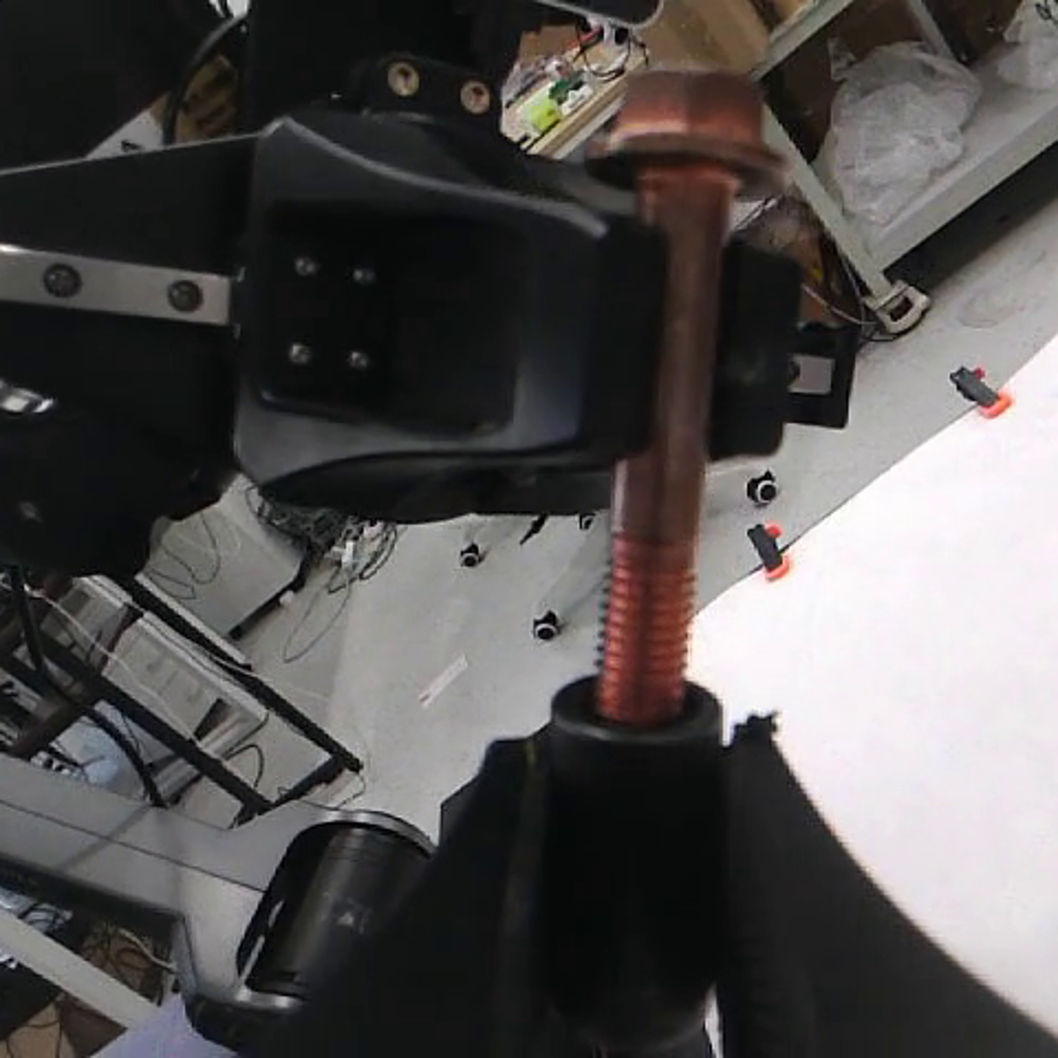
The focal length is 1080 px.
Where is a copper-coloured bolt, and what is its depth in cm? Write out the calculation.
Position in the image: (666, 397)
Opposite edges: (680, 709), (691, 72)
Span in pixels = √((691 − 680)² + (709 − 72)²) = 637 px
Real span ≈ 6.0 cm
Distance from the camera = focal length × real span / span in pixels = 1080 × 6.0 / 637 = 10.2 cm
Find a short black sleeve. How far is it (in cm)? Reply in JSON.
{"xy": [633, 884], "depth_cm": 10.2}
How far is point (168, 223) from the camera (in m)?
0.15
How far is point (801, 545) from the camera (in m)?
0.71
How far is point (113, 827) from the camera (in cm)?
44.2
